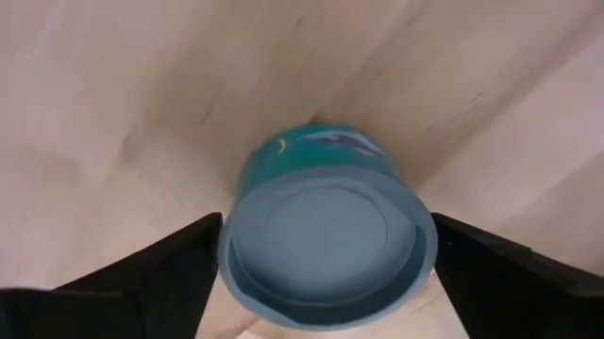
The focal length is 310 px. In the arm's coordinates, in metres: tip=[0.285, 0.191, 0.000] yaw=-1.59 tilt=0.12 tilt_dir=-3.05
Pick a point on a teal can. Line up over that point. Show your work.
Teal can: pixel (327, 245)
Spot straight below the gripper: (329, 222)
Gap right in the image ≈ -0.001 m
Gap up in the image ≈ 0.002 m
Image right, in the arm's axes = (cos(yaw), sin(yaw)) = (cos(-1.59), sin(-1.59)) = (-0.019, -1.000)
Image up, in the arm's axes = (-sin(yaw), cos(yaw)) = (1.000, -0.019)
Move = gap right · image right + gap up · image up = -0.001 · (-0.019, -1.000) + 0.002 · (1.000, -0.019) = (0.002, 0.001) m
Goal = tip + move = (0.285, 0.191) + (0.002, 0.001) = (0.287, 0.192) m
Length of the move = √(0.002² + 0.001²) = 0.002 m
Lined up already (within 0.02 m)? 0.002 < 0.02, so yes
